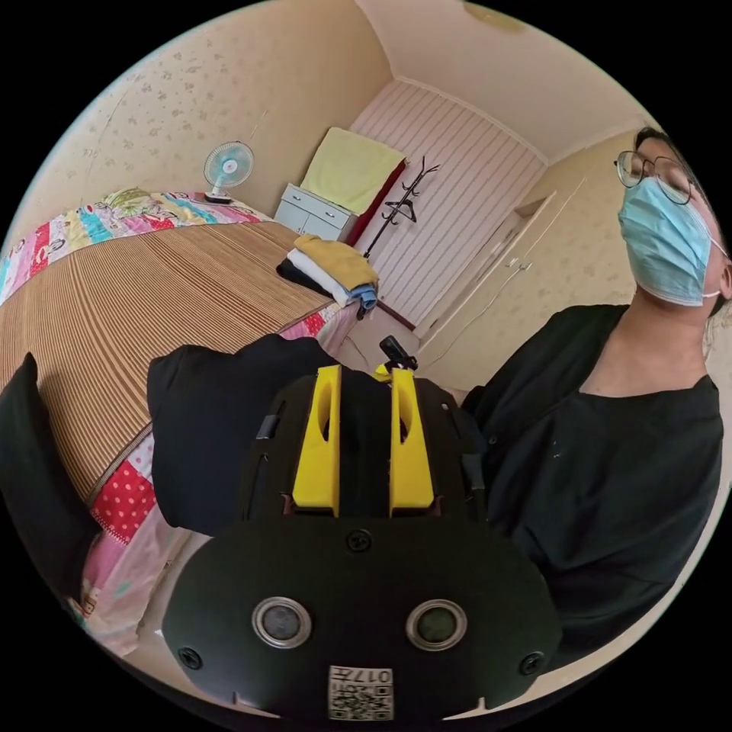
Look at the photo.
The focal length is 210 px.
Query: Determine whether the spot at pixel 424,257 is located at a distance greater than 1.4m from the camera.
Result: yes
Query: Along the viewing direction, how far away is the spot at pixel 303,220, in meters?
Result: Depth: 2.489m.
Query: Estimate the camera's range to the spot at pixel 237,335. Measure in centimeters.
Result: 57.3cm, roughly.
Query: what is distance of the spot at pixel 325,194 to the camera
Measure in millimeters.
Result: 2367mm from the camera.
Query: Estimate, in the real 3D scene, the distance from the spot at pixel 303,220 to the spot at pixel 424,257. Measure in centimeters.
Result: They're about 190.2cm apart.
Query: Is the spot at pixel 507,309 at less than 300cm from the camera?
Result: yes
